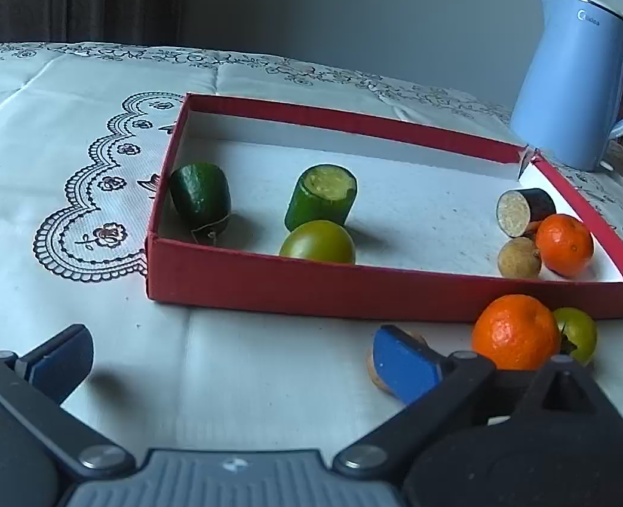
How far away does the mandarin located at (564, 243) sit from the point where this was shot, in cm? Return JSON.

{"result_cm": 26.7}

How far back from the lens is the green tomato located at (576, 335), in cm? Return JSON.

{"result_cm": 19.1}

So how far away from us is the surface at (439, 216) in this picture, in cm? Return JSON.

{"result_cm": 30.6}

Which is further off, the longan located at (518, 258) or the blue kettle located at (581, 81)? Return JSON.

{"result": "blue kettle"}

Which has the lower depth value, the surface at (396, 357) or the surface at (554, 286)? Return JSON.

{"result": "surface at (396, 357)"}

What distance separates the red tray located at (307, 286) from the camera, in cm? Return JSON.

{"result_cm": 18.5}

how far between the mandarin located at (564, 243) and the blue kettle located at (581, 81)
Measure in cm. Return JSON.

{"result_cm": 35.9}

